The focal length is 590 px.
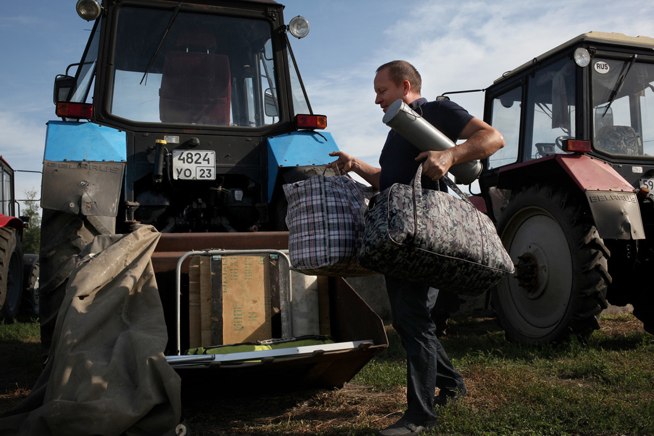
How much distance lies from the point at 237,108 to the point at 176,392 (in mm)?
2709

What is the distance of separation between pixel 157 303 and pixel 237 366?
551mm

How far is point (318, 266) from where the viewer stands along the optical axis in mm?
2523

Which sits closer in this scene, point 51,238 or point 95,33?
point 51,238

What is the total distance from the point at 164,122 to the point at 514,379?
2864 millimetres

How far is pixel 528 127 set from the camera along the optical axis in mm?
5434

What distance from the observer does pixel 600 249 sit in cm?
398

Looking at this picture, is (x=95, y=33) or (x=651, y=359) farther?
(x=95, y=33)

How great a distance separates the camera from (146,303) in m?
2.82

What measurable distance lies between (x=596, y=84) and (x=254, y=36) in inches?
108

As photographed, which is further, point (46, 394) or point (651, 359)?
point (651, 359)

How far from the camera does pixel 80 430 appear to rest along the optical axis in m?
2.20

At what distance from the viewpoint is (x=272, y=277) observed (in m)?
3.29

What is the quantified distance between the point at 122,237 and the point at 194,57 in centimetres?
188

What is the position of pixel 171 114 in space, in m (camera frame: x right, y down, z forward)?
(-1.12, -0.75, 4.26)

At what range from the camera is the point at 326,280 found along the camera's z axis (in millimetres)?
3412

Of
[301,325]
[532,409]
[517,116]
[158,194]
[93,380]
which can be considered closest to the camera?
[93,380]

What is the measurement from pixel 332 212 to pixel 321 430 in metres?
0.96

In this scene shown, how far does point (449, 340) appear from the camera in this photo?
4.89 metres

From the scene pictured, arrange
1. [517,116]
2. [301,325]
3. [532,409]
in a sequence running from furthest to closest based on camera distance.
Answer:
[517,116] → [301,325] → [532,409]

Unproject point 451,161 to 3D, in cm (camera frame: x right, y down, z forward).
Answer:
(50, -23, 236)

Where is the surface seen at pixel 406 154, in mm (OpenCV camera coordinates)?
(348, -279, 2598)

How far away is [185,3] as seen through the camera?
4.41 m
